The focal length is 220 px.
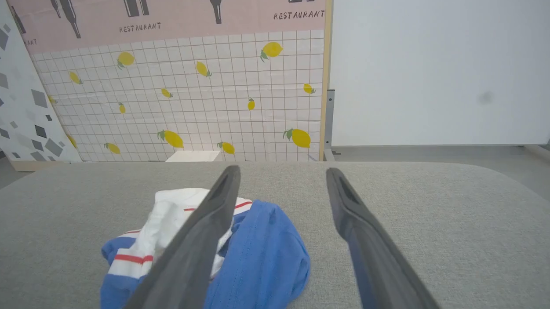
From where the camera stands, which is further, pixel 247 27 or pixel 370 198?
pixel 247 27

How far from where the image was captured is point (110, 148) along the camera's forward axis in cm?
98.5

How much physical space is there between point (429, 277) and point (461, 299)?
0.094 feet

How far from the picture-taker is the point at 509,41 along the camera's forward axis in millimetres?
759

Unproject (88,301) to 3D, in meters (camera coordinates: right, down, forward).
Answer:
(-0.177, 0.139, 0.194)

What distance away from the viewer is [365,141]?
3.312 feet

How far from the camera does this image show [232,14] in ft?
2.230

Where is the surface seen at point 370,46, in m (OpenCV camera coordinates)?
(0.368, -0.416, 0.824)

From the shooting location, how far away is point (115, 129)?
93.4 centimetres

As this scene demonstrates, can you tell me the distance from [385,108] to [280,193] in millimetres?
801

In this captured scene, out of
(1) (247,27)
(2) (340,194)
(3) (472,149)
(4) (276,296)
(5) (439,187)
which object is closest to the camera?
(2) (340,194)

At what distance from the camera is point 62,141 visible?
997 millimetres

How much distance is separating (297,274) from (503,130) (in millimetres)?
1240

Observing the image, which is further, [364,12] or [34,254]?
[364,12]

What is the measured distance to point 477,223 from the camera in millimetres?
262

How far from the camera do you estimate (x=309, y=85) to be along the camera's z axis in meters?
0.758

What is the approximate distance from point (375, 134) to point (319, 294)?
92.0 cm

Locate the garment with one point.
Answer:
(266,259)
